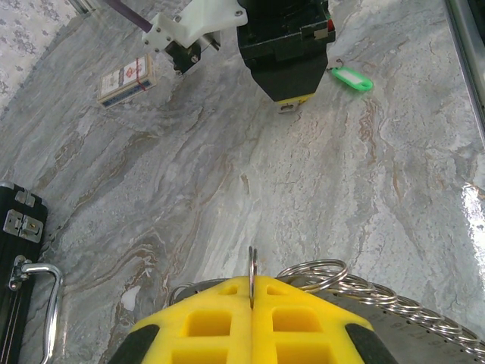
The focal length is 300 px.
fingers-to-green key at (350, 78) vertical offset, tool frame (cm; count up as positive): +3.8
fingertip-to-card at (125, 77) lateral offset (cm; use signs: + is right): -18.1
the card at (125, 77) vert. offset from the gripper's centerline, wrist cam (cm; positive means up): +2.4
the black case at (19, 227) from gripper fingertips (cm): 32.6
the green key at (350, 78) forward distance from tips along the gripper's axis (cm): 24.6
